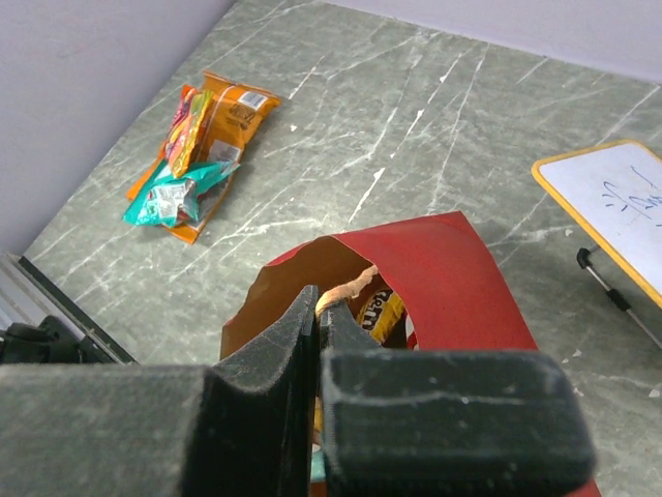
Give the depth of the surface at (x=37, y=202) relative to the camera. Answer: Approximately 29.0 in.
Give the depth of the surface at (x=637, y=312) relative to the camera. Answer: Approximately 17.7 in.
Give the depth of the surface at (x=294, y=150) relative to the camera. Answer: Approximately 25.9 in.
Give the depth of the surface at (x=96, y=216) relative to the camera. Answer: Approximately 28.1 in.
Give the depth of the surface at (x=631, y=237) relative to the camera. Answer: Approximately 14.6 in.
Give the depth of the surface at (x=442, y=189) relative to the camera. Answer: Approximately 22.3 in.
